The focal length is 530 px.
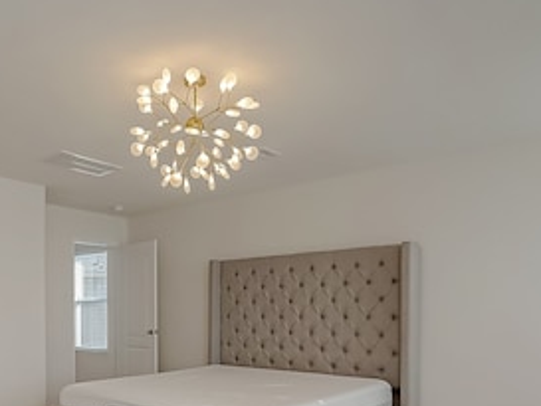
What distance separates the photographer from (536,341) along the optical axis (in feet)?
13.1

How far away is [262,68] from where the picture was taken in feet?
9.25

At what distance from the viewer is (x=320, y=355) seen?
4629 mm

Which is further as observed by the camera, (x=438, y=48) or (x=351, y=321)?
(x=351, y=321)

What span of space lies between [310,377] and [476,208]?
1780 millimetres

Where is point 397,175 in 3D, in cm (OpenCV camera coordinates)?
(98, -18, 471)

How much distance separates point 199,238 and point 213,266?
489mm

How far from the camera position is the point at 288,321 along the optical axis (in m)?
4.85

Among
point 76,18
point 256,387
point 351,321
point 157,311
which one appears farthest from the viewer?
point 157,311

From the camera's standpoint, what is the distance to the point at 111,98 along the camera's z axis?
3.01 meters

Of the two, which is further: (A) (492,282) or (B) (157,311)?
(B) (157,311)

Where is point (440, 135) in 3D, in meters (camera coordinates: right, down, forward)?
(1.12, -0.42, 4.06)

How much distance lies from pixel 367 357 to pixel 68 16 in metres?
3.41

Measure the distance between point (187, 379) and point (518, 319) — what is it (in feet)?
8.03

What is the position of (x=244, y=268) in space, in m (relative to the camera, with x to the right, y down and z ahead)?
(-0.28, 0.66, 5.24)

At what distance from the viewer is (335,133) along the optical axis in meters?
3.89

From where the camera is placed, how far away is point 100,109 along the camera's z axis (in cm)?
317

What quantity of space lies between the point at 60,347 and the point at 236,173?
2.87 metres

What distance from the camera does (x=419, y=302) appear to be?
14.5ft

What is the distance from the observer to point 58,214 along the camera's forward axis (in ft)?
18.9

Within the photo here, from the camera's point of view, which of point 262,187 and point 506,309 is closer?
point 506,309

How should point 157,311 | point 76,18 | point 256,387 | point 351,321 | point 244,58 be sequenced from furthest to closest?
point 157,311 → point 351,321 → point 256,387 → point 244,58 → point 76,18

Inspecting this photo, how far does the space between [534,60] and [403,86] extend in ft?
1.92
